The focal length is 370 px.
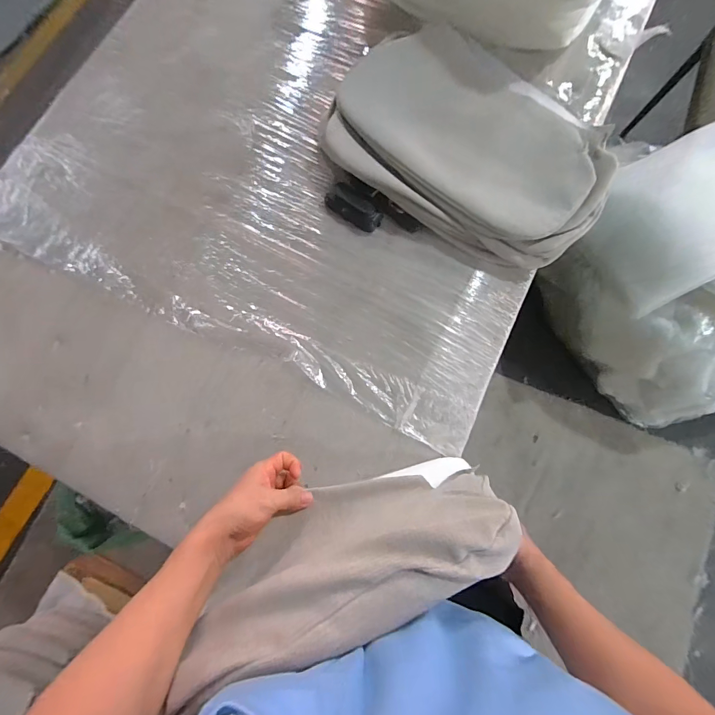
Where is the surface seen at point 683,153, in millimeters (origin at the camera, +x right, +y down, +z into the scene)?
(903, -566, 1014)

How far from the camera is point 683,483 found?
1247mm

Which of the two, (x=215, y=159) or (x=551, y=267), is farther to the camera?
(x=551, y=267)

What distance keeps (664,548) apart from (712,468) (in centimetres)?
32.3

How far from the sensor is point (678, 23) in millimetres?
1817

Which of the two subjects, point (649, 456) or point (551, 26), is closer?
point (551, 26)

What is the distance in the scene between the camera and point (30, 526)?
1.354 m

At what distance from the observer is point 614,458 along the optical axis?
4.207ft

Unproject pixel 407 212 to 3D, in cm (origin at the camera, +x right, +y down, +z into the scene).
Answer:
(9.0, -25.7, 64.9)

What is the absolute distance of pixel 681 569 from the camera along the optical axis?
119.1cm

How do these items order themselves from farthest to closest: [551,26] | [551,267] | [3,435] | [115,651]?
[551,267]
[551,26]
[3,435]
[115,651]

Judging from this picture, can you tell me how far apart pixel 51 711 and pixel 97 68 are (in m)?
1.036

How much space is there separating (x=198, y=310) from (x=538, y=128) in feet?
2.172

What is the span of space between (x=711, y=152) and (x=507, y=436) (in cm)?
98.0

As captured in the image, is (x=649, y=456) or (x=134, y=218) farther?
(x=649, y=456)

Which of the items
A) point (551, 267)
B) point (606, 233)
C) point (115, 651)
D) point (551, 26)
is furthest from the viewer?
point (551, 267)

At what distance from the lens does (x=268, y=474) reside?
0.485 meters

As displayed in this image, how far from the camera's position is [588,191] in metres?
0.589

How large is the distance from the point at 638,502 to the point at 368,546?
4.343ft

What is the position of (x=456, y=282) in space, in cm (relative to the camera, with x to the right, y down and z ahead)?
(17.0, -12.9, 62.7)

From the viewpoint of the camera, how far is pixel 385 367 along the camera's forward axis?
0.606 m

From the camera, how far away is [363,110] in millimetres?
637

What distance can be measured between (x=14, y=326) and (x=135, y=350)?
23.1cm
